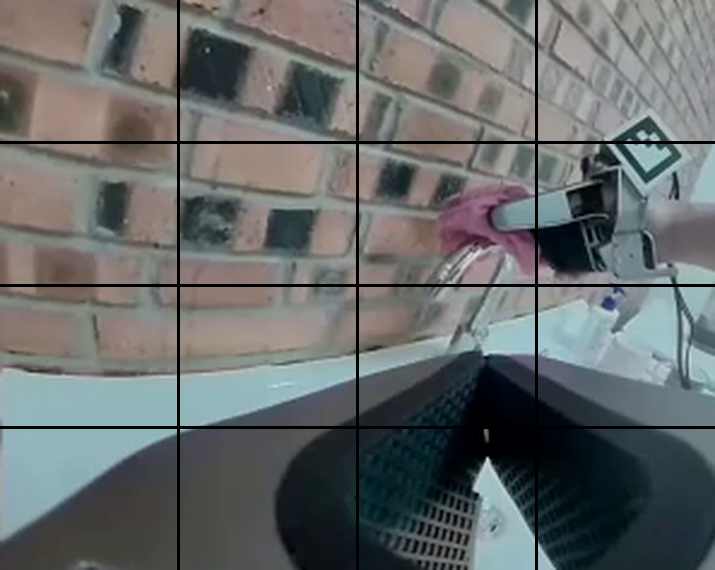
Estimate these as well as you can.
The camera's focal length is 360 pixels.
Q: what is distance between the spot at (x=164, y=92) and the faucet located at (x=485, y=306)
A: 41.0 centimeters
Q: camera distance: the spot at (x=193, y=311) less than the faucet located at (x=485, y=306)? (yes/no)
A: Yes
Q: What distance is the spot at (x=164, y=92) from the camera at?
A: 24.3 centimeters
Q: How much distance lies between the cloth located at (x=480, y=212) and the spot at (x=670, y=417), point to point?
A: 28.9 centimeters
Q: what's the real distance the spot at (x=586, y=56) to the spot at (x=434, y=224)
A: 34.8 centimeters
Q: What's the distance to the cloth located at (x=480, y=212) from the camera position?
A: 32.5 centimeters
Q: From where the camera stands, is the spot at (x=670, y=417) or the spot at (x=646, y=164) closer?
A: The spot at (x=670, y=417)
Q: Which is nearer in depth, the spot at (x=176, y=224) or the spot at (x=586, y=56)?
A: The spot at (x=176, y=224)
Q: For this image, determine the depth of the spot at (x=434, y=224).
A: 43.4 centimeters
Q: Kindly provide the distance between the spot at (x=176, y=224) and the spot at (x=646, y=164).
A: 40.1 centimeters
